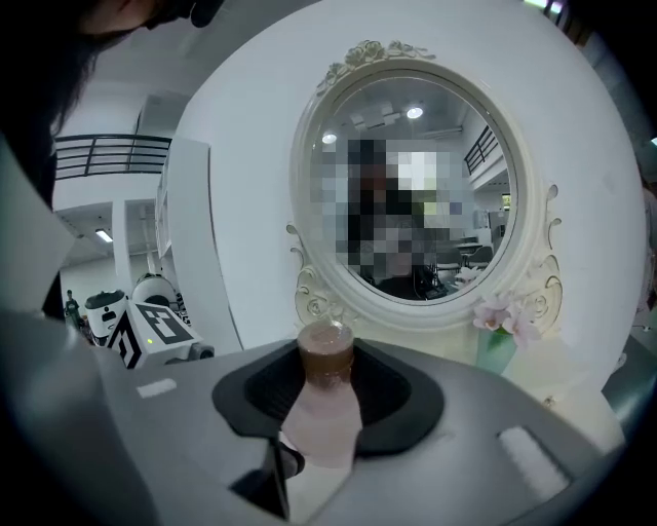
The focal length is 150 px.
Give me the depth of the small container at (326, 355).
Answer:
3.3 inches
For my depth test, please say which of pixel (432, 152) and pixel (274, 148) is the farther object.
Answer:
pixel (274, 148)
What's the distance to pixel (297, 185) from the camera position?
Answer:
14.0 inches
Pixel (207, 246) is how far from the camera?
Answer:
29.6 inches
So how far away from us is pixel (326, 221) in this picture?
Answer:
14.7 inches
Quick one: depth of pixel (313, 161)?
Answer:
13.7 inches
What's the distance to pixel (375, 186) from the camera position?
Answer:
12.4 inches
